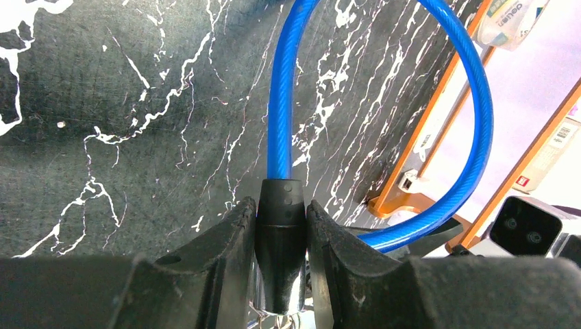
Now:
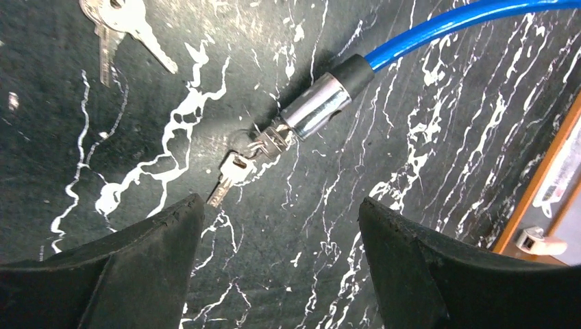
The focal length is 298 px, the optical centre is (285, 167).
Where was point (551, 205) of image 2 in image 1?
[425, 150]
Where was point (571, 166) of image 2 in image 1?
[442, 117]
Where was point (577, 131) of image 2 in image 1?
[451, 86]
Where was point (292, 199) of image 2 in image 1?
[189, 157]
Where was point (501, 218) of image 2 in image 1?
[388, 164]
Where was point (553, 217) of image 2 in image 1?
[425, 161]
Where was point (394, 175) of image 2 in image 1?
[302, 126]
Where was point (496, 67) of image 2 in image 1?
[400, 16]
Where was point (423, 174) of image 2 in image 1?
[329, 125]
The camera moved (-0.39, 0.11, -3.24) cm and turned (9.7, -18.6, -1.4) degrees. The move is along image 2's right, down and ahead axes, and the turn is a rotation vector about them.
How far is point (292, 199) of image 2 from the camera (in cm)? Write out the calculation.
In image 1: (189, 157)
Lens distortion: small
Corrected for the turn = (189, 157) rotated by (-9.7, 18.6, 1.4) degrees = (288, 206)
Parallax in y = 206 - 199 = 7 px, too small to triangulate
Depth ~ 23.3 cm
